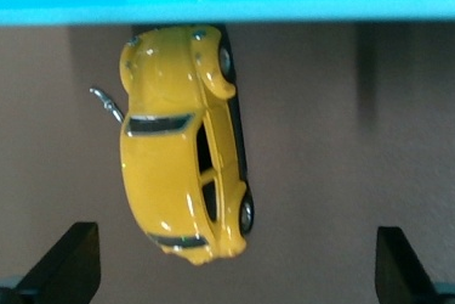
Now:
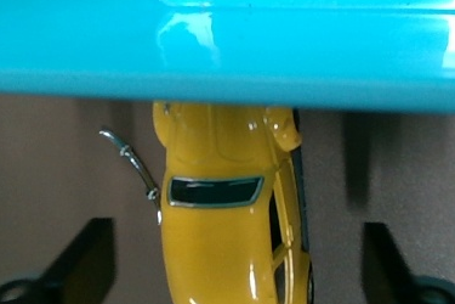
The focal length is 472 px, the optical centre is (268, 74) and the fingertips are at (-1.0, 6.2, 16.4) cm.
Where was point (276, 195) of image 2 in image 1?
[205, 127]
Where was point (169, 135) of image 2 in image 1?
[130, 85]
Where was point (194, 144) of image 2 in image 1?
[147, 91]
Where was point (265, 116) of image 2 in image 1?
[197, 69]
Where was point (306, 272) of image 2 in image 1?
[239, 195]
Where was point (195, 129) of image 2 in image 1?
[148, 80]
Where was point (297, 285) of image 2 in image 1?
[228, 204]
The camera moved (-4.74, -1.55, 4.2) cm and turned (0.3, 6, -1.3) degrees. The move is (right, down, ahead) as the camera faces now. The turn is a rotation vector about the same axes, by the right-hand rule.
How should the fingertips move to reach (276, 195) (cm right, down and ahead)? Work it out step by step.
In image 1: (205, 127)
Lens distortion: small
With the camera's turn undone = (205, 127) rotated by (-0.3, -6, 1.3) degrees = (152, 129)
Parallax in x = 152 − 276 = -124 px
Pixels from centre = 152 − 268 = -116 px
Depth = (focal length × move right − pixels from centre × move ahead) ÷ parallax = (472 × (-4.74) − (-116) × 4.2) ÷ (-124) = (-2237.28 − (-487.2)) ÷ (-124) = -1750.08 ÷ (-124) = 14.1 cm
Right of the camera = (x − centre x) × depth ÷ focal length = (276 − 268) × 14.1 ÷ 472 = 0.2 cm
Down from the camera = (y − centre y) × depth ÷ focal length = (195 − 74) × 14.1 ÷ 472 = 3.6 cm
From the fingertips = (right, down, depth) − fingertips = (0.2, 3.6, 14.1) − (-1.0, 6.2, 16.4) = (1.2, -2.6, -2.3) cm
Is that point where the fingertips would close? no
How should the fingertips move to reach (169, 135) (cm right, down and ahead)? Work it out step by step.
In image 1: (130, 85)
Lens distortion: small
With the camera's turn undone = (130, 85) rotated by (-0.3, -6, 1.3) degrees = (74, 84)
Parallax in x = 74 − 169 = -95 px
Pixels from centre = 74 − 268 = -194 px
Depth = (focal length × move right − pixels from centre × move ahead) ÷ parallax = (472 × (-4.74) − (-194) × 4.2) ÷ (-95) = (-2237.28 − (-814.8)) ÷ (-95) = -1422.48 ÷ (-95) = 15.0 cm
Right of the camera = (x − centre x) × depth ÷ focal length = (169 − 268) × 15.0 ÷ 472 = -3.1 cm
Down from the camera = (y − centre y) × depth ÷ focal length = (135 − 74) × 15.0 ÷ 472 = 1.9 cm
From the fingertips = (right, down, depth) − fingertips = (-3.1, 1.9, 15.0) − (-1.0, 6.2, 16.4) = (-2.1, -4.3, -1.4) cm
Is that point where the fingertips would close? no
